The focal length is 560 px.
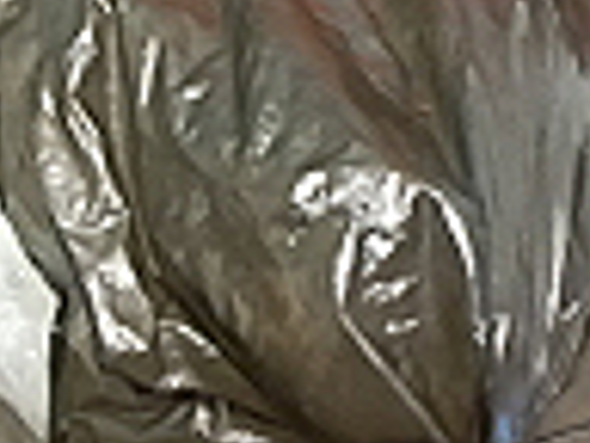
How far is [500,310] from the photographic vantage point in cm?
11.6

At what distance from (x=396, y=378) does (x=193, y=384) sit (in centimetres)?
5.7

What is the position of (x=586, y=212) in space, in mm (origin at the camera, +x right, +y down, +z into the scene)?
(65, -2, 120)

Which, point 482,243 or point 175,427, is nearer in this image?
point 482,243

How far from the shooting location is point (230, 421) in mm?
147

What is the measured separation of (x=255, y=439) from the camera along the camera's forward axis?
14.6 centimetres

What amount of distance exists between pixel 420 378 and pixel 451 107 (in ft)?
0.200

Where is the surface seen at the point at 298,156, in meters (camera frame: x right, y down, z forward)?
(0.001, -0.015, 0.127)

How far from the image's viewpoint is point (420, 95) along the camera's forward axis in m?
0.128

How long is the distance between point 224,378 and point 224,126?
6.5 cm

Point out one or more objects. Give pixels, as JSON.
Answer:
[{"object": "trash bag", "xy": [273, 218]}]

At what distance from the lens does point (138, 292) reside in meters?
0.151

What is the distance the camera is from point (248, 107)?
13.5 cm

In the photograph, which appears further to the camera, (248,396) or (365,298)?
(248,396)

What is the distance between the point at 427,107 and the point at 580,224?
43 mm

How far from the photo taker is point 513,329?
116mm

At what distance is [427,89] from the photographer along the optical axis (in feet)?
0.421
